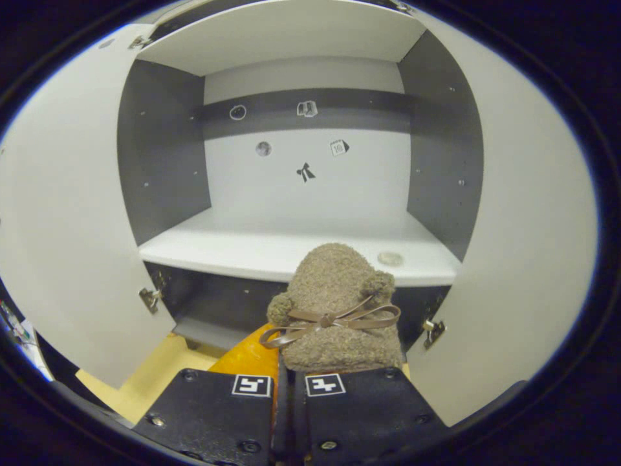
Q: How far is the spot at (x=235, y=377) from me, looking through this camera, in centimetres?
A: 6.1 centimetres.
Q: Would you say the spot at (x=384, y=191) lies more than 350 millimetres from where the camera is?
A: Yes.
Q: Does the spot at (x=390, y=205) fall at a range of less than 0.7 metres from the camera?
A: Yes.
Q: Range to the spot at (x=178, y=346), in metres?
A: 0.359 metres.
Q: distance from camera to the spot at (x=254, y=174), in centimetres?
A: 46.8 centimetres.
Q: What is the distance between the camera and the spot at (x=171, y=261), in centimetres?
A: 24.0 centimetres.
